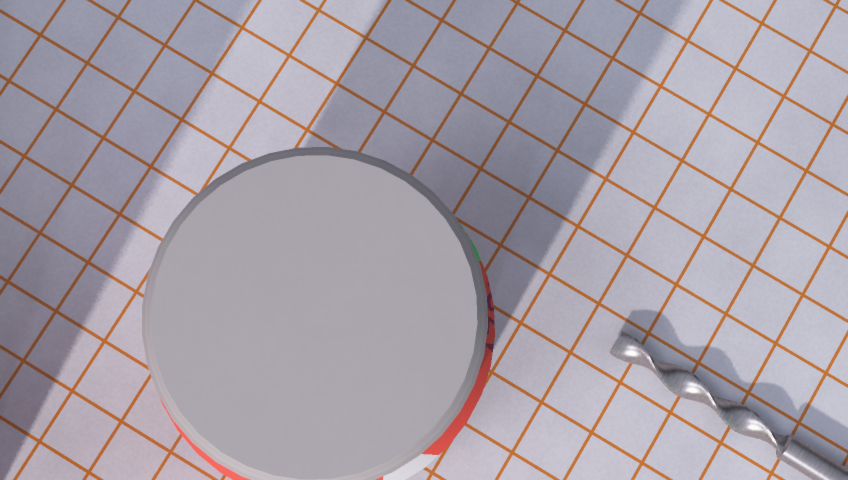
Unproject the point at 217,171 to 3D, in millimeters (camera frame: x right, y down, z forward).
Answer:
(-53, -18, 330)

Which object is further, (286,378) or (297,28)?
(297,28)

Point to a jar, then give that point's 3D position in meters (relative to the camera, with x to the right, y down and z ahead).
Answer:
(318, 320), at (-0.018, 0.014, 0.222)

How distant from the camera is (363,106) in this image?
0.333m

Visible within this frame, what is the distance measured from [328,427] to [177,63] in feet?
0.483

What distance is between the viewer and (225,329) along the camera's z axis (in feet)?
0.726

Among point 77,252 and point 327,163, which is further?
point 77,252

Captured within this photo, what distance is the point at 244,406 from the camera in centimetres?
21.9

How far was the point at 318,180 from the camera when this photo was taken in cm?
22.6

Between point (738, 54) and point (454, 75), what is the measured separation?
0.075 metres

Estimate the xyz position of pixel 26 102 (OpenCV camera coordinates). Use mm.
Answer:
(-103, -36, 331)

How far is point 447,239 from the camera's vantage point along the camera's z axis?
0.225 m

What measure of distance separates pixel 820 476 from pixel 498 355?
8.4 cm

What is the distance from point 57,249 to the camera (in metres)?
0.325

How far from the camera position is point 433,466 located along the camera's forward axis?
1.046 feet

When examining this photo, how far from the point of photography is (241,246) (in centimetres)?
22.4

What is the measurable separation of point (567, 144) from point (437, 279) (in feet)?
0.391
